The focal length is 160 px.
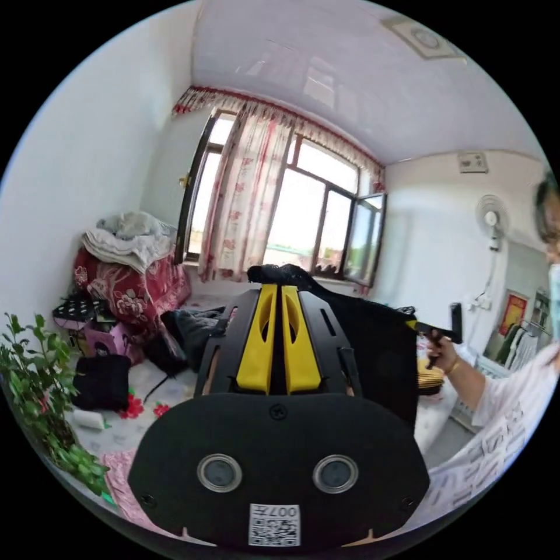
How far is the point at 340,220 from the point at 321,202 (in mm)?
455

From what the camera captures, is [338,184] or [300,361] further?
[338,184]

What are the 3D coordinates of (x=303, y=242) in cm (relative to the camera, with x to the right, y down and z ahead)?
(31.2, -61.3, 231.0)

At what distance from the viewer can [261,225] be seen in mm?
1894

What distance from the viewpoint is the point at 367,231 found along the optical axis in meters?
2.38

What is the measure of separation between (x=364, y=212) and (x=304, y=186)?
1112 mm

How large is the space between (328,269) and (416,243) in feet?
4.58

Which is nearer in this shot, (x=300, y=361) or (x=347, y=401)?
(x=347, y=401)

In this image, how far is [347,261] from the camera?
259.5cm

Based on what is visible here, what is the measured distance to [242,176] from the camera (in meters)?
1.60

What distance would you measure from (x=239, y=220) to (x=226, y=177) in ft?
1.73

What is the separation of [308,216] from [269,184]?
29.28 inches

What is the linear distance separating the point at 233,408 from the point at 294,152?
259.9cm

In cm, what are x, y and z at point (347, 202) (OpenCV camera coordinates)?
(108.7, -135.3, 238.6)

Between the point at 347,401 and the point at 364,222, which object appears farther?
the point at 364,222

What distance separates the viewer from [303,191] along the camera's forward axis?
2.09 meters

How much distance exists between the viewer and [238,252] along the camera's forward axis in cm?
183.9

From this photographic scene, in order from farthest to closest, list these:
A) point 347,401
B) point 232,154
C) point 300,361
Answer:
1. point 232,154
2. point 300,361
3. point 347,401

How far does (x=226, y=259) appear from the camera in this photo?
1811mm

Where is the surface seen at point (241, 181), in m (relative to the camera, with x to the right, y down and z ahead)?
(-0.455, -1.167, 1.617)

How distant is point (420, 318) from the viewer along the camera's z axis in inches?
66.88

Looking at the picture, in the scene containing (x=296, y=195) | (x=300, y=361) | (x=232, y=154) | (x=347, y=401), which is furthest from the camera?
(x=296, y=195)

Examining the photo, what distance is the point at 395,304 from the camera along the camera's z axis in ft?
6.75
